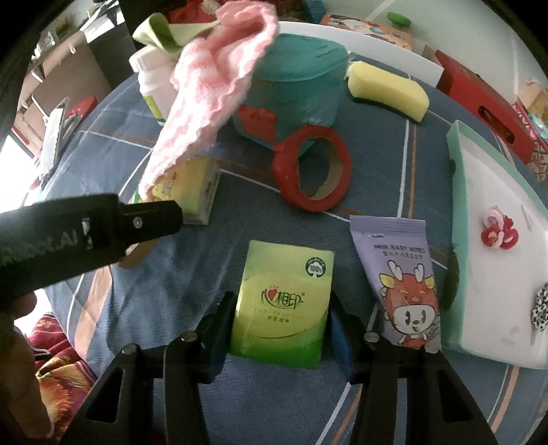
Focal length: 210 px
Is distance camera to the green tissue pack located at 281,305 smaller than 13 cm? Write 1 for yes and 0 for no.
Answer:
1
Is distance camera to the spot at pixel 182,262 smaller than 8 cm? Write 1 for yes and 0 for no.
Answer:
0
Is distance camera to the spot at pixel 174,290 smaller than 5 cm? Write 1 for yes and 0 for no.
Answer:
0
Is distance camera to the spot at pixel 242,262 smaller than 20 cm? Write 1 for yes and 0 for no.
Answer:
1
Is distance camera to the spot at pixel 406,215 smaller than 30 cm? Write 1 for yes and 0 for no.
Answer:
1
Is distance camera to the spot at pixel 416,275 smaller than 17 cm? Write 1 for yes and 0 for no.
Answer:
1
